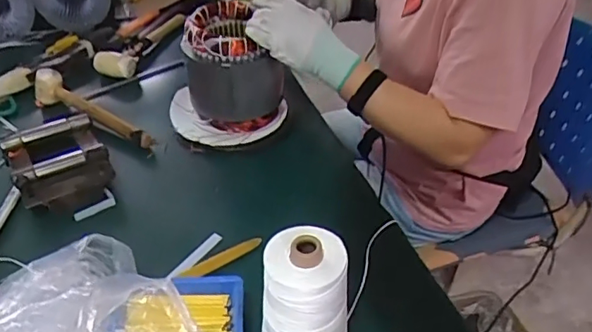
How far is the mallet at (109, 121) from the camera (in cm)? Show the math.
Edge pixels: (34, 91), (155, 140)
Real size ≈ 22.5 cm
Apparent size = √((155 - 34)² + (140 - 91)²) = 131 px
Focal length ≈ 540 px
Distance = focal length · real size / apparent size = 540 · 22.5 / 131 = 92.7 cm
